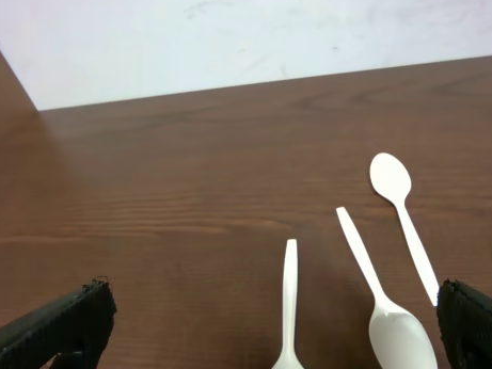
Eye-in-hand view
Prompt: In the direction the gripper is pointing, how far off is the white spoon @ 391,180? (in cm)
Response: 24.1 centimeters.

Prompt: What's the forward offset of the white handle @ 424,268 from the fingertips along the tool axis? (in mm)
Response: 142 millimeters.

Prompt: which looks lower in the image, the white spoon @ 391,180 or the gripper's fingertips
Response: The gripper's fingertips.

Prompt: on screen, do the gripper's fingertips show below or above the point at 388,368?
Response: Above.

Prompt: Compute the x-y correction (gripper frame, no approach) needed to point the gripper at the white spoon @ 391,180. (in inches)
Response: Right: 4.7 inches, down: 3.3 inches.

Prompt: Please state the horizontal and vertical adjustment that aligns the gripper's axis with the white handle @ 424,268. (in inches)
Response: Right: 4.7 inches, down: 4.4 inches.

